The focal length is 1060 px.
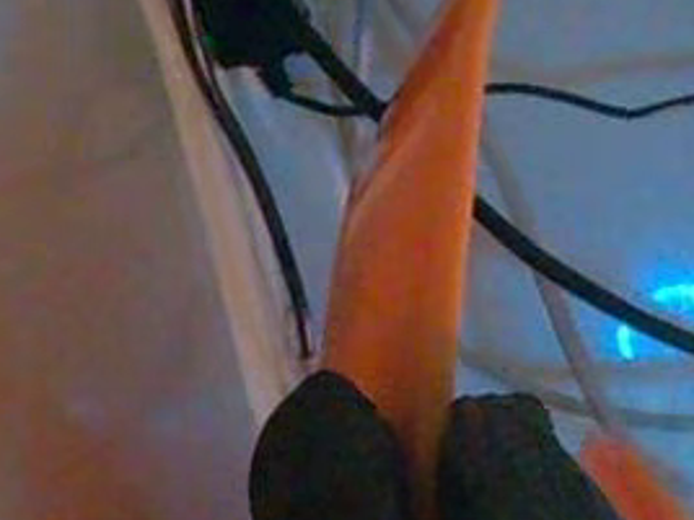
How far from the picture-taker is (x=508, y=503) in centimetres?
7.3

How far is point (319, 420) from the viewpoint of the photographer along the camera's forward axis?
0.085 metres

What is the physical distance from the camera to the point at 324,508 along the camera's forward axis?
7.4 centimetres

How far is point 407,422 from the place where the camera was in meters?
0.094

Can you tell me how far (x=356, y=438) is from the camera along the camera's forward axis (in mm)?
82

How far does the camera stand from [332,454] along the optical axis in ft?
0.263

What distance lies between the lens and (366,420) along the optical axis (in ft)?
0.278

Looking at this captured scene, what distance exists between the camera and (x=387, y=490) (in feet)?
0.252
